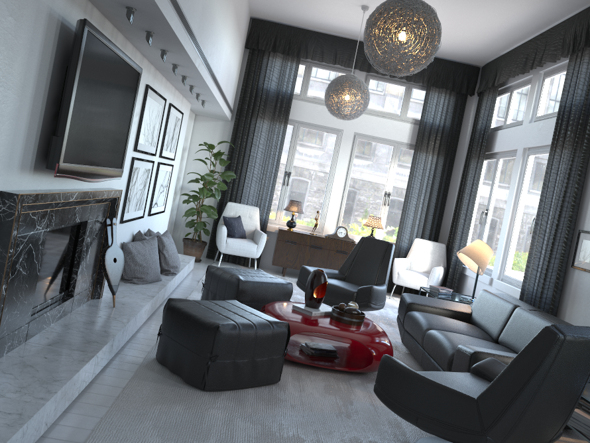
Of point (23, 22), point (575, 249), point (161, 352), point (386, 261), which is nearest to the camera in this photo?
point (23, 22)

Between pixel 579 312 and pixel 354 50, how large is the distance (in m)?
4.60

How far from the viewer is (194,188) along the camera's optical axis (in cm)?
804

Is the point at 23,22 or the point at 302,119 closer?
the point at 23,22

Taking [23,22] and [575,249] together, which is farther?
[575,249]

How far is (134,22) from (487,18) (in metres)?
4.19

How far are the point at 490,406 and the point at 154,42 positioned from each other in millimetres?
2827

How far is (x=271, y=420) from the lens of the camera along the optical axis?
2.98 m

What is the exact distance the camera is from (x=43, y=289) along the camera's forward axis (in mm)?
3201

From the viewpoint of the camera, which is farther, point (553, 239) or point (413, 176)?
point (413, 176)

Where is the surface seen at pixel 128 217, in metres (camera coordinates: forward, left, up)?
(4.73, 1.33, 0.03)

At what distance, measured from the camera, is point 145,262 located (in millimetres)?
4864

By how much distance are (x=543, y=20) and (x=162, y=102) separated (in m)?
3.86

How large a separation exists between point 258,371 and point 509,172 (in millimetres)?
4597

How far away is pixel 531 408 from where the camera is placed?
244 cm

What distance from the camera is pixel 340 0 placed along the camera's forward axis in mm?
6461

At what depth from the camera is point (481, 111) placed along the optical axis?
7.63 metres

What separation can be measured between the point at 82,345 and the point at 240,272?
2.02 metres

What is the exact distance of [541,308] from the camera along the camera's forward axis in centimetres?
512

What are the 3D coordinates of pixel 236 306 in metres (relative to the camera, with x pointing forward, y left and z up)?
(3.67, 0.36, -0.53)

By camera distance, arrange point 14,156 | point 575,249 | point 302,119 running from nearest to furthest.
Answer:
point 14,156 → point 575,249 → point 302,119

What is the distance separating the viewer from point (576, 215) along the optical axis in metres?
4.95

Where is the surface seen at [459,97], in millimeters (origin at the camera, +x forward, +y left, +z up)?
(7996, -2269, 1702)
